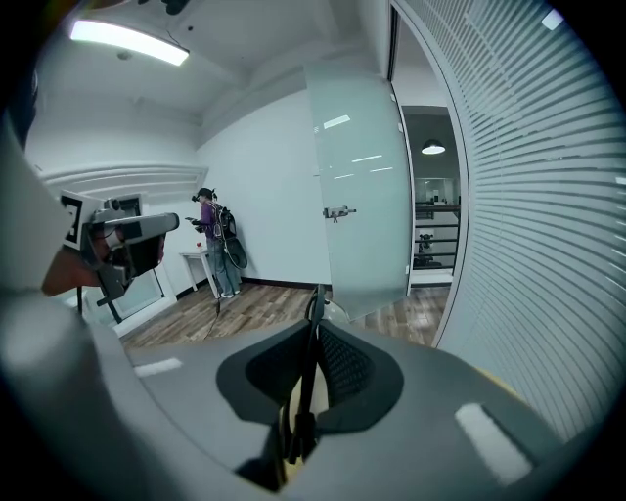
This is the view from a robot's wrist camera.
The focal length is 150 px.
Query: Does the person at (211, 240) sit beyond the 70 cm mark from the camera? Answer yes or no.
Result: yes
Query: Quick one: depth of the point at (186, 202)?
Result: approximately 209.4 cm
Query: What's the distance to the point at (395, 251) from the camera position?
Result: approximately 130.1 cm
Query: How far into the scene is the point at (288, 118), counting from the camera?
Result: approximately 143.8 cm
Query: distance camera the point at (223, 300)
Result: approximately 183.4 cm
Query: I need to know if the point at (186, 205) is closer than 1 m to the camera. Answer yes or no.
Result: no
